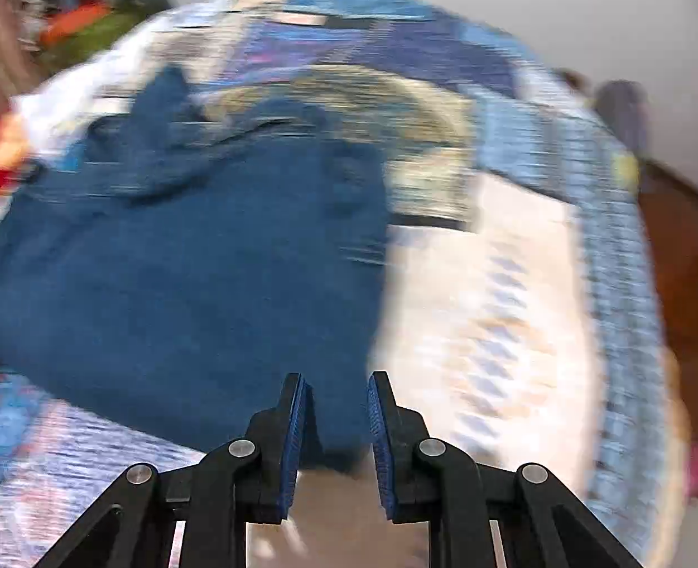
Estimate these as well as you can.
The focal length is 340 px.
The surface at column 486, row 448 and the surface at column 420, row 75: which one is nearer to the camera? Answer: The surface at column 486, row 448.
How far is the surface at column 463, row 314 from me, looking through this camera? Answer: 6.7 in.
Compute the depth difference, the surface at column 564, row 233 minus the surface at column 118, row 263. Answer: 1.2 in.
Pick the farther one: the surface at column 213, row 265 or the surface at column 524, row 458. Answer: The surface at column 213, row 265.
How far is it from the surface at column 213, row 265 over to the surface at column 524, row 458? Answer: 7.4 in.
Please estimate how far the surface at column 420, row 75 lies from the surface at column 118, row 263. Answer: 12.1 in.
